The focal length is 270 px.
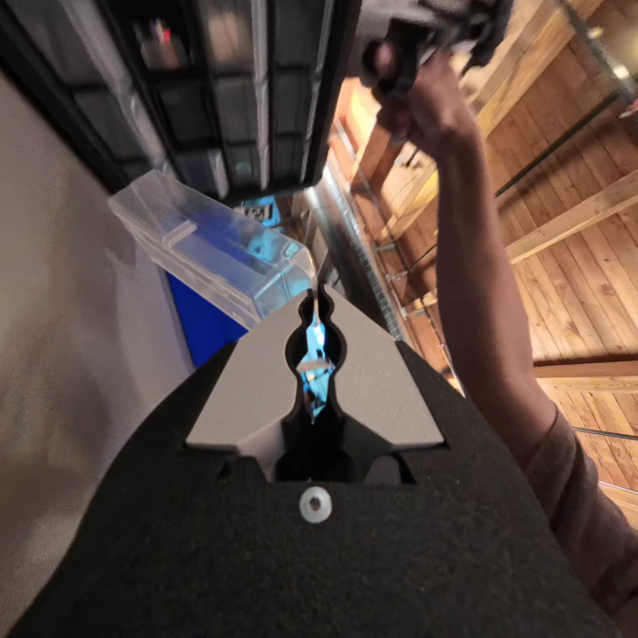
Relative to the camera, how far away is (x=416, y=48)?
0.24 metres

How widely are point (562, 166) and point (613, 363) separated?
167.4cm

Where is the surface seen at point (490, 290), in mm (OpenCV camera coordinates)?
(187, -31, 292)

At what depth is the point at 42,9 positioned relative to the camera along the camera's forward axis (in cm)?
13.6

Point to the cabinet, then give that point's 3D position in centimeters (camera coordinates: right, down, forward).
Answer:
(221, 86), at (-7.3, -17.3, 19.9)

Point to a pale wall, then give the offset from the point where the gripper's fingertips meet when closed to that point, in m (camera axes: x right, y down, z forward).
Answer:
[52, 276], offset (-0.130, -0.006, -0.022)

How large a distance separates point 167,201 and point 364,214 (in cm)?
519.9

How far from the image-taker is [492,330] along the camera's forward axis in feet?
0.96

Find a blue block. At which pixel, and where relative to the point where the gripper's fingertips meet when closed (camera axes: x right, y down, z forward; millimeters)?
(203, 317), offset (-144, 13, 182)

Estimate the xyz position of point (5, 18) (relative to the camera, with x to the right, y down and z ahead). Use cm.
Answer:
(-15.4, -14.8, 13.2)

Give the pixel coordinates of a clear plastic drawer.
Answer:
[207, 248]

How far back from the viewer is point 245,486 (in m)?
0.05

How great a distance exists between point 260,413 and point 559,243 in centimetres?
323.1

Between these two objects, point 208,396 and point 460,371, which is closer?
point 208,396

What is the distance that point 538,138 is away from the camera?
229.4 centimetres

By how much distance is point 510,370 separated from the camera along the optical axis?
11.49 inches

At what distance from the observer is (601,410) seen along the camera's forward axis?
2.53 meters

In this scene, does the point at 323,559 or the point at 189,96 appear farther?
the point at 189,96

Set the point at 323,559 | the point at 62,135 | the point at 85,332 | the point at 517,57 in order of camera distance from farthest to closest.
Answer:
the point at 517,57 > the point at 62,135 > the point at 85,332 > the point at 323,559

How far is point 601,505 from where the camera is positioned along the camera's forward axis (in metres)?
0.27

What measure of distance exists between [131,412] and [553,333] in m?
3.51
